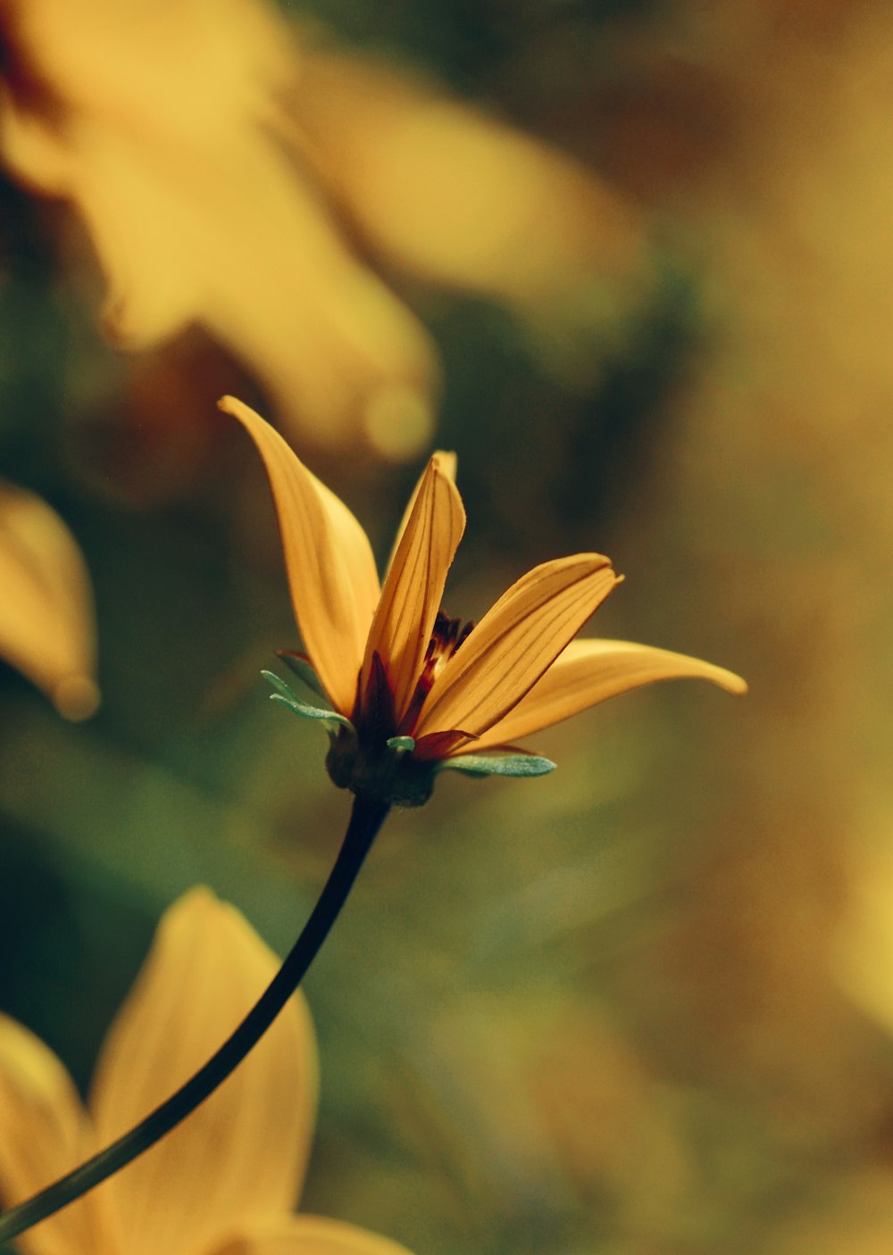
Measured from the camera, the flower petal at (x=319, y=562) is 10.0 centimeters away.
Straight-line distance, the green sepal at (x=499, y=764) to the yellow flower at (x=427, y=652): 1.2 centimeters.
The scene depth at the dark red flower center at (x=435, y=663) is 11.3 centimeters.
Depth-wise, of the point at (x=57, y=56) and the point at (x=429, y=511), the nearer is the point at (x=429, y=511).
The camera sees the yellow flower at (x=427, y=652) at a depth of 10.7 centimeters.
Seen from the camera, the green sepal at (x=499, y=764) lies at a depth of 9.8 centimeters.
The range from the camera to the point at (x=332, y=618) is 10.1 centimeters.
